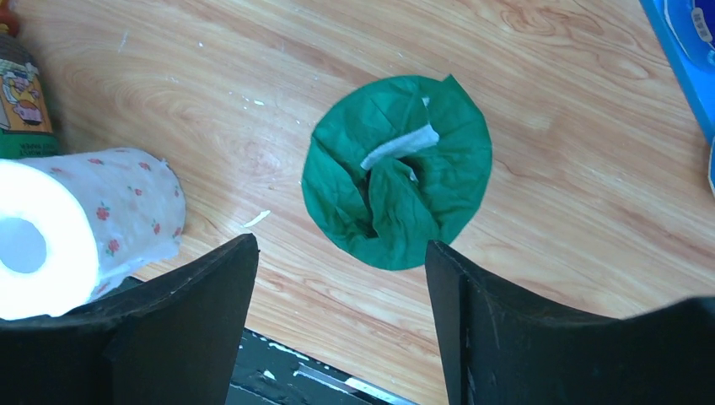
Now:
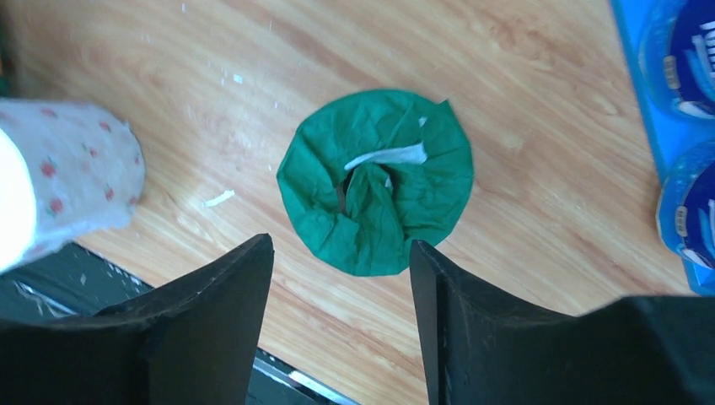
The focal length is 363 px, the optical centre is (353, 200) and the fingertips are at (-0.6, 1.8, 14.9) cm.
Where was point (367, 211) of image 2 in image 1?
[393, 205]
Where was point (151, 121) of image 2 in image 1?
[185, 155]
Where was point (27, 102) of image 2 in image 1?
[76, 154]
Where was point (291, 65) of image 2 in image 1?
[307, 81]
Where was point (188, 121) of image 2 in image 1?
[218, 149]
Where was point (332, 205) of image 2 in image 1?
[357, 204]
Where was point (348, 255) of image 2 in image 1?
[380, 254]
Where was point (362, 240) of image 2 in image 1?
[394, 238]
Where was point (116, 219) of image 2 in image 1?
[166, 251]
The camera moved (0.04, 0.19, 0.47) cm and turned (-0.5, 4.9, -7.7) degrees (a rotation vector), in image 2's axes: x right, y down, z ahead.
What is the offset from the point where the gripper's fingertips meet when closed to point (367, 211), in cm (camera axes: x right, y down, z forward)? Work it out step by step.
Match in image 1: (393, 205)
Lens distortion: small
Without the rotation = (393, 205) rotated by (0.5, -4.9, 7.7) degrees = (361, 205)
Shift in x = 361 - 367 = -6 px, too small to triangulate
Depth ≈ 20.4 cm
Right of the camera = (x - centre x) * depth / focal length = (367 - 353) * 20.4 / 363 = 0.8 cm
Down from the camera = (y - centre y) * depth / focal length = (211 - 200) * 20.4 / 363 = 0.6 cm
Offset = (right, down, depth) - fingertips = (0.8, 0.6, 20.4) - (-0.6, 1.8, 14.9) = (1.4, -1.2, 5.5) cm
Is that point where the fingertips would close? no
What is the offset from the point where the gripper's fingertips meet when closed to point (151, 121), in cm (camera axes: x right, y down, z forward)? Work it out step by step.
Match in image 1: (185, 155)
Lens distortion: small
Without the rotation = (185, 155) rotated by (0.5, -4.9, 7.7) degrees = (154, 124)
Shift in x = 154 - 151 = 3 px, too small to triangulate
Depth ≈ 31.4 cm
Right of the camera ≈ -17.7 cm
Down from the camera ≈ -6.9 cm
Offset = (right, down, depth) - fingertips = (-17.7, -6.9, 31.4) - (-0.6, 1.8, 14.9) = (-17.1, -8.7, 16.5) cm
Is that point where the fingertips would close? no
